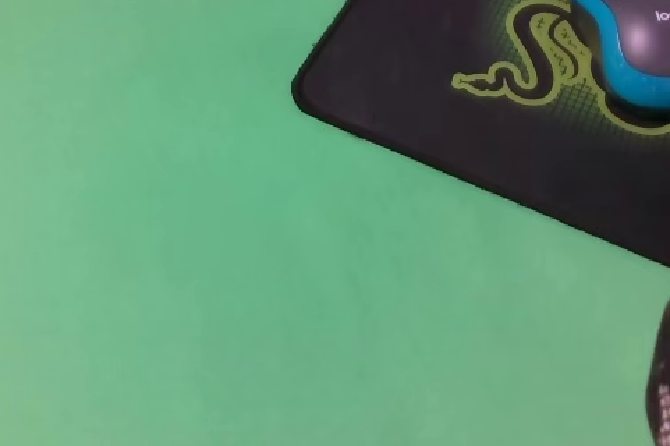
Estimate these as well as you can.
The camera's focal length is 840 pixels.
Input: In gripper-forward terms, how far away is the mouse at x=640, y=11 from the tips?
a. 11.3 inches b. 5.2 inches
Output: a.
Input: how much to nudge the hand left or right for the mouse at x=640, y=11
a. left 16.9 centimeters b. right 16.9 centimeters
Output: b.
